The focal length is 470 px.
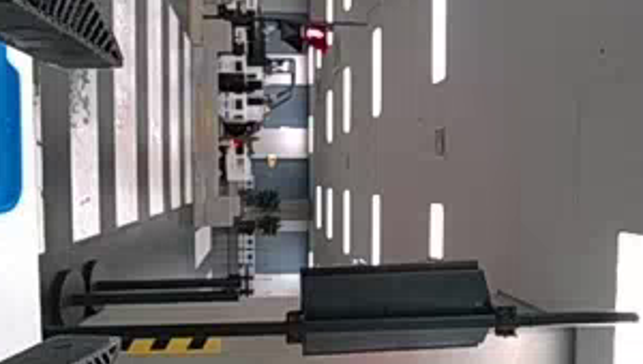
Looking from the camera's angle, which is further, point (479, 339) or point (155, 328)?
point (479, 339)

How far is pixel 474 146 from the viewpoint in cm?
367.3

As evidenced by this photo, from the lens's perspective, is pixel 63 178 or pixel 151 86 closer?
pixel 63 178

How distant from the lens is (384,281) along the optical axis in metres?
1.749

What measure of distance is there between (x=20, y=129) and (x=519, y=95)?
3132 millimetres

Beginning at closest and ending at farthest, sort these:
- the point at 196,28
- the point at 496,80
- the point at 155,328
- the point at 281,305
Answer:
the point at 155,328 → the point at 281,305 → the point at 496,80 → the point at 196,28

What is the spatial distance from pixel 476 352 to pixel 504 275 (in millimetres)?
959

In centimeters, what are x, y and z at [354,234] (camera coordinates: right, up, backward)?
(55.4, -90.6, -798.9)

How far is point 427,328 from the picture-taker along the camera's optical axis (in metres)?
1.646

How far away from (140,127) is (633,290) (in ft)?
11.050

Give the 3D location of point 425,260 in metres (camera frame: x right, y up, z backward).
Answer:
(1.037, -0.792, -4.721)

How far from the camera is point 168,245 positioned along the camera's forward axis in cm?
459.0

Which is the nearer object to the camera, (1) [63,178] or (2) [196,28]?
(1) [63,178]

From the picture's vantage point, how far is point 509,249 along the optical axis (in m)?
3.176

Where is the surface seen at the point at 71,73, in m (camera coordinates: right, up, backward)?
(-1.305, 0.567, -2.354)

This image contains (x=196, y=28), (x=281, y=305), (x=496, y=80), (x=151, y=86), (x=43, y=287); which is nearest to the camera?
(x=43, y=287)

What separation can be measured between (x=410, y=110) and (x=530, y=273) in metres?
2.649

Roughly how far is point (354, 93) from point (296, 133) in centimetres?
330.3

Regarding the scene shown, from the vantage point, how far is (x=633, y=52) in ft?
7.163

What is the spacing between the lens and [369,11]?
22.862ft

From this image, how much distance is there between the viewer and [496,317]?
167.0 centimetres

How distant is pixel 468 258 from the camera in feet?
12.353

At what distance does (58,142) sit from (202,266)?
4904 mm
